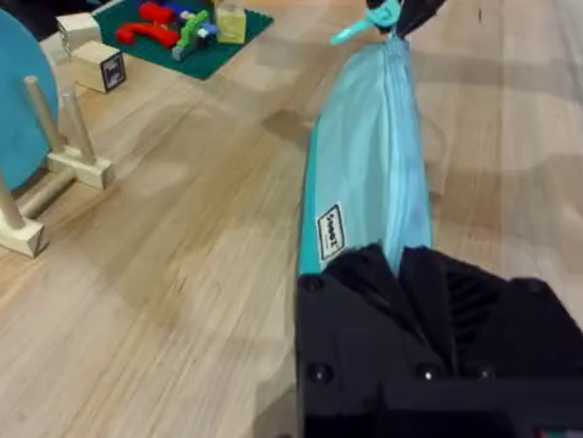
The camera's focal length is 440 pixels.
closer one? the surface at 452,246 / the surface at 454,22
surface at 452,246
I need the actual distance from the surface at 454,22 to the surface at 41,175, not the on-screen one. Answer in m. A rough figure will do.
0.54
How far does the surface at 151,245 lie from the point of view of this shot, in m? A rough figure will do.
0.28
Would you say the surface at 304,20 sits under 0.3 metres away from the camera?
No
